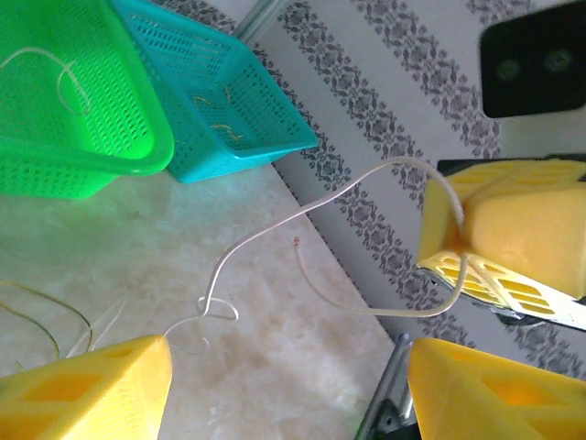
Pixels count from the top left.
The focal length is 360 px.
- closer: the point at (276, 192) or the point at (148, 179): the point at (148, 179)
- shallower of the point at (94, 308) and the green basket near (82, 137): the point at (94, 308)
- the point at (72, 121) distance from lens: 39.5 centimeters
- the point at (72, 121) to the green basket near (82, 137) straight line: 2.5 centimeters
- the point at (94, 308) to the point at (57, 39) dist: 34.3 centimeters
